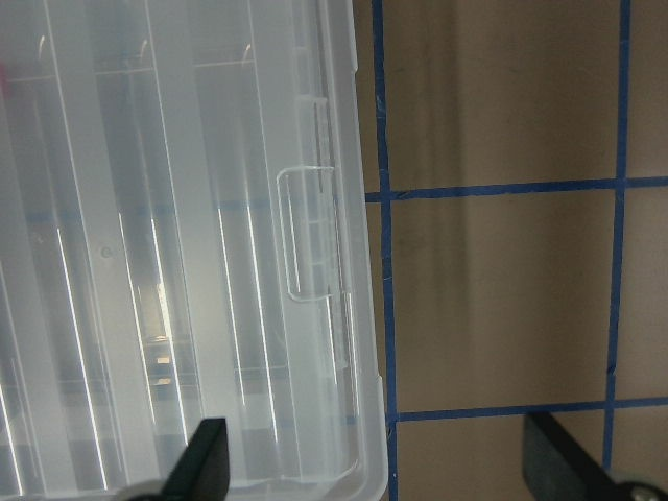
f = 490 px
**Question:** Could you work out the distance between the point at [586, 423] and the point at [436, 319] (metres)? A rough figure will do.
**Answer:** approximately 0.21 m

**Question:** Could you work out the distance between the point at [647, 336] and the point at [641, 46] (metres)? A rough figure will do.
**Answer:** approximately 0.29 m

**Question:** Could you work out the distance between the point at [541, 289] and the point at [591, 220] (metres)? A rough figure will do.
**Answer:** approximately 0.09 m

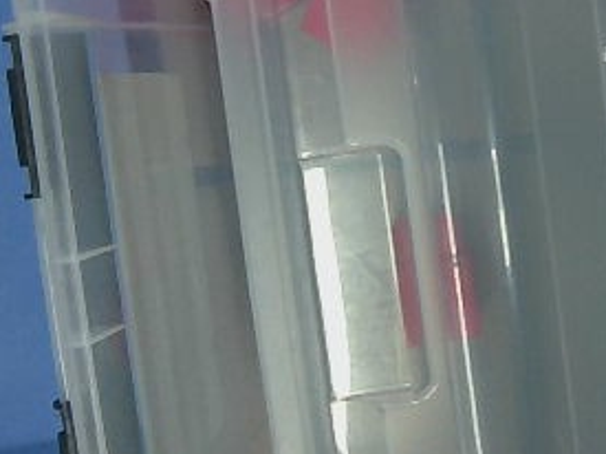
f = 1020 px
**Question:** Could you work out the distance between the point at [9, 150] and the point at [38, 424] (metres)? A rough figure will do.
**Answer:** approximately 0.13 m

**Question:** Could you work out the distance between the point at [34, 36] and the point at [18, 58] (metres)? A rough figure will do.
**Answer:** approximately 0.01 m

